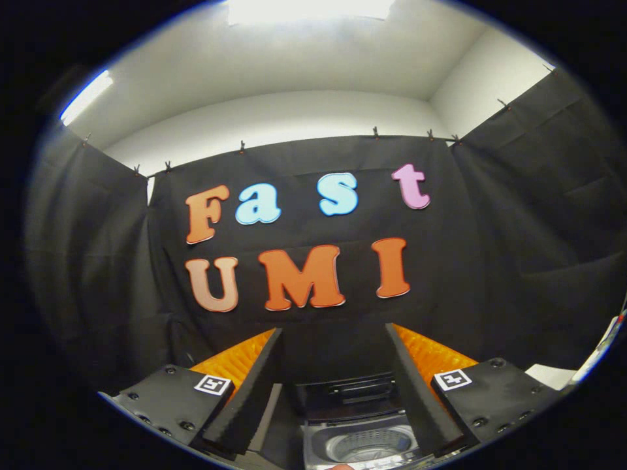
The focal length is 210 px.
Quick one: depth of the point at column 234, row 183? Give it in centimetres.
It's 116.5 cm away.
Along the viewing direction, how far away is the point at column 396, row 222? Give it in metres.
1.021 m.
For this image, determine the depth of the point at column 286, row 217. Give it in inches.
It's roughly 42.8 in from the lens.
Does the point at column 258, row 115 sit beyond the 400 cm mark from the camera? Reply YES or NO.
NO
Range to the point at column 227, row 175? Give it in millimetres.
Its depth is about 1187 mm.
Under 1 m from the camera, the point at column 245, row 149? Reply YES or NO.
NO
